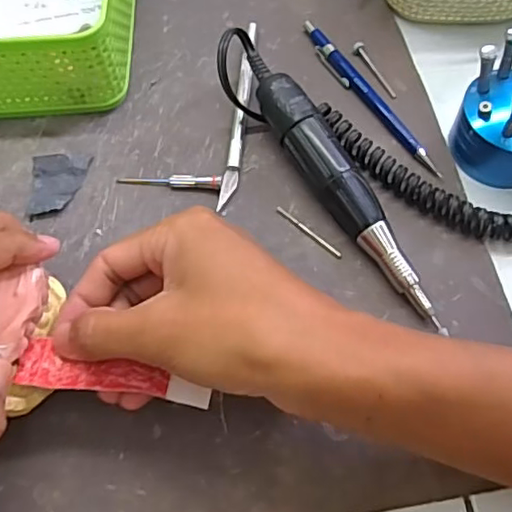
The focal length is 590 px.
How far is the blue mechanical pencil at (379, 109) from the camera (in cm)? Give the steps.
Edge pixels: (303, 25), (439, 176)
Actual size parallel to the image plane ≈ 12.5 cm
Apparent size = √((439 - 303)² + (176 - 25)²) = 203 px
Depth = focal length × actual size / apparent size = 590 × 12.5 / 203 = 36.3 cm
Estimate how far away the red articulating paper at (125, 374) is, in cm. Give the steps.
Edge pixels: (18, 363), (210, 389)
Actual size parallel to the image plane ≈ 8.2 cm
Apparent size = √((210 - 18)² + (389 - 363)²) = 194 px
Depth = focal length × actual size / apparent size = 590 × 8.2 / 194 = 24.9 cm
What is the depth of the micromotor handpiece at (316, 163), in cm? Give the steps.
Edge pixels: (215, 62), (441, 324)
Actual size parallel to the image plane ≈ 18.7 cm
Apparent size = √((441 - 215)² + (324 - 62)²) = 346 px
Depth = focal length × actual size / apparent size = 590 × 18.7 / 346 = 31.9 cm
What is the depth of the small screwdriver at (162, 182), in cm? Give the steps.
Edge pixels: (115, 182), (222, 182)
Actual size parallel to the image plane ≈ 6.0 cm
Apparent size = 222 - 115 = 107 px
Depth = focal length × actual size / apparent size = 590 × 6.0 / 107 = 33.1 cm
